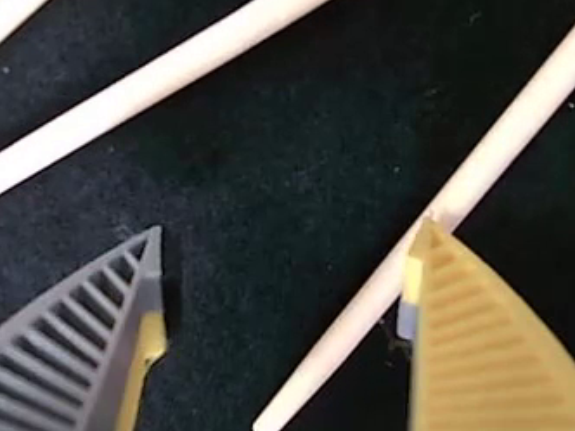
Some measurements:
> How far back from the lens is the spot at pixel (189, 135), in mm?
132 mm
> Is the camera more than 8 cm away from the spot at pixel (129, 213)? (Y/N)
Y
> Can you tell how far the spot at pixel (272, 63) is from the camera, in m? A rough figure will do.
0.13 m
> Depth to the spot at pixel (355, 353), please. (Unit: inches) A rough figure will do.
6 in
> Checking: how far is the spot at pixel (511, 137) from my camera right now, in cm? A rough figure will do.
13 cm
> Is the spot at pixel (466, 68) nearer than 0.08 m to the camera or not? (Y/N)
N
